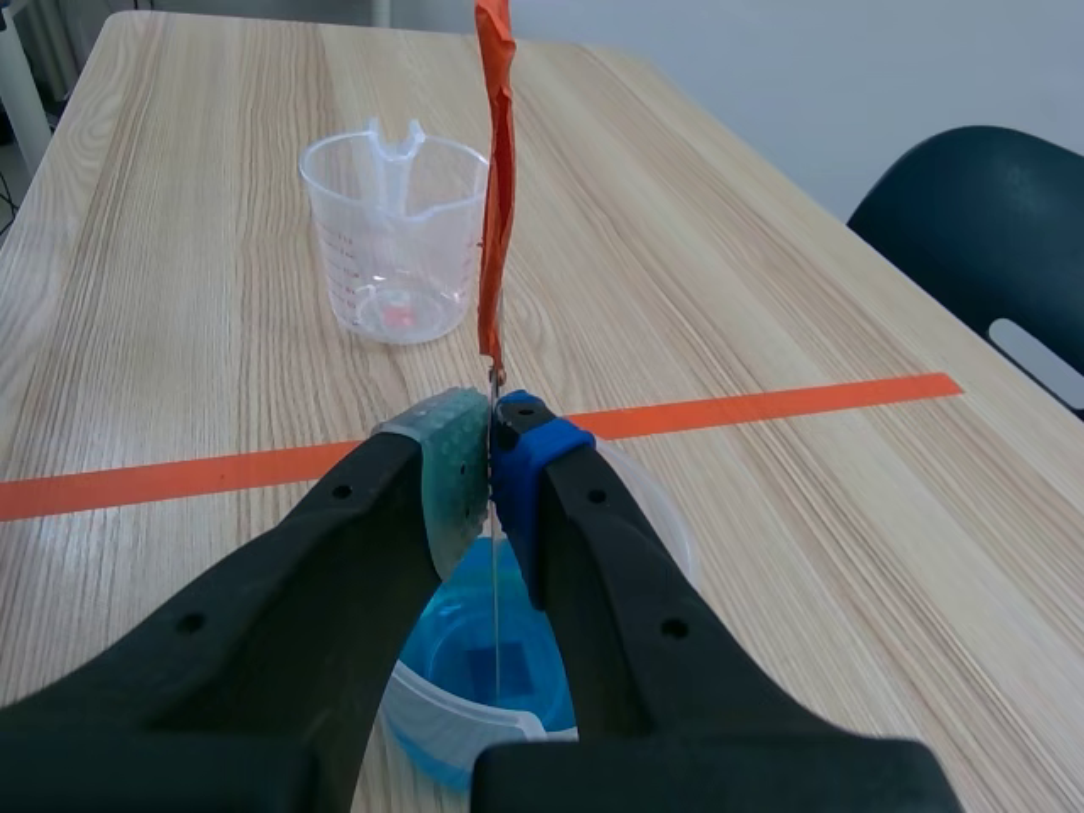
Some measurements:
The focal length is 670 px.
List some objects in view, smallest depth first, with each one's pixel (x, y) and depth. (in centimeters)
1. plastic cup with blue liquid: [432, 739], 18.2 cm
2. orange tape strip: [65, 493], 25.9 cm
3. clear plastic measuring cup: [397, 226], 29.6 cm
4. dark chair: [988, 221], 58.5 cm

